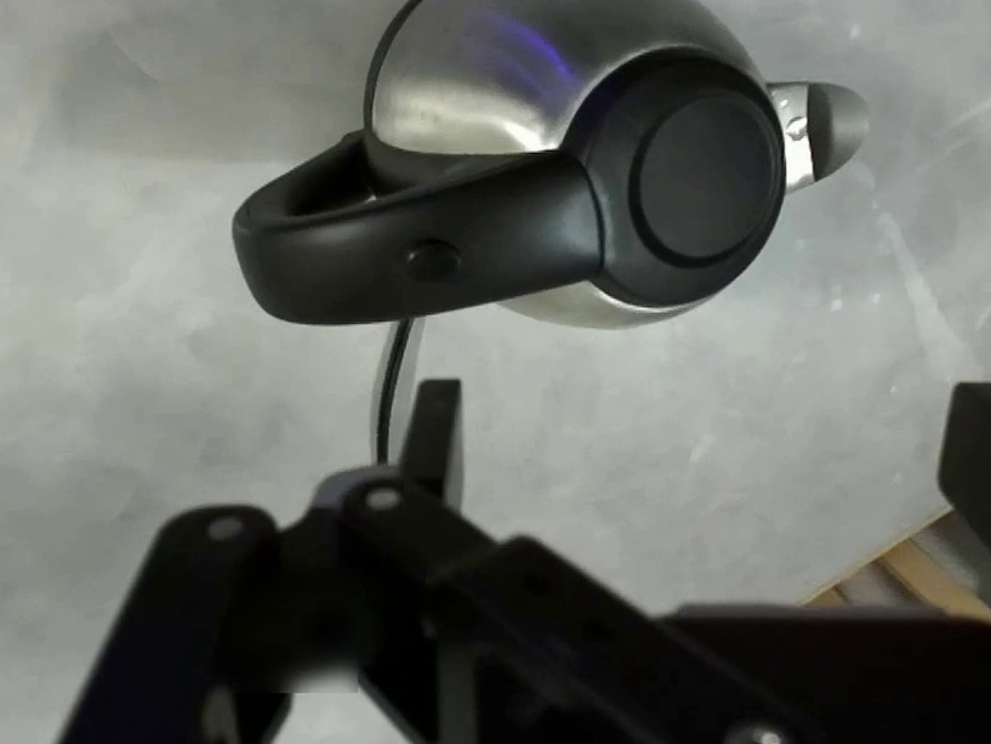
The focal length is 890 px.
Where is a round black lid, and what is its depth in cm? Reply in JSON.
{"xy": [705, 179], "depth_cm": 28.9}
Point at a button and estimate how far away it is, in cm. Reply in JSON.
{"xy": [434, 260], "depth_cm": 26.4}
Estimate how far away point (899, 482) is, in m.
0.656
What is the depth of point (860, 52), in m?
0.531
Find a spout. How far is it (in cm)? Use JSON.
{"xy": [838, 132], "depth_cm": 32.2}
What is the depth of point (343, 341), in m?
0.508
